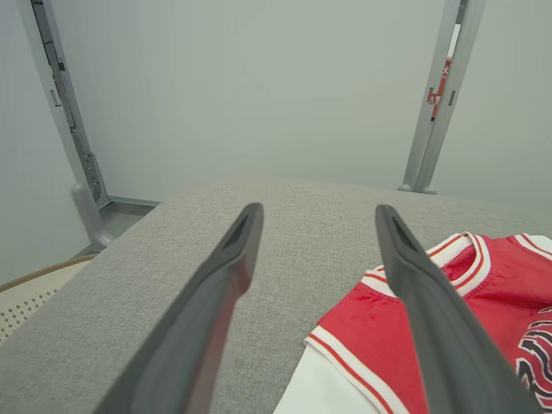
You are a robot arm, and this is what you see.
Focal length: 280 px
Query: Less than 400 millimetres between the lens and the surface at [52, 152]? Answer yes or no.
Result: No.
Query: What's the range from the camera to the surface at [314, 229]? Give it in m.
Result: Approx. 0.349 metres.
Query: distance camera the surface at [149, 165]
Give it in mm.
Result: Approx. 909 millimetres.
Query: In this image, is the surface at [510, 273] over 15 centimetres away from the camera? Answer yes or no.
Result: Yes.
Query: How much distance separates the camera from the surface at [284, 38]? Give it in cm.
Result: Approx. 64.3 centimetres.
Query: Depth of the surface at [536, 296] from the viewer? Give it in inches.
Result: Approx. 8.9 inches.
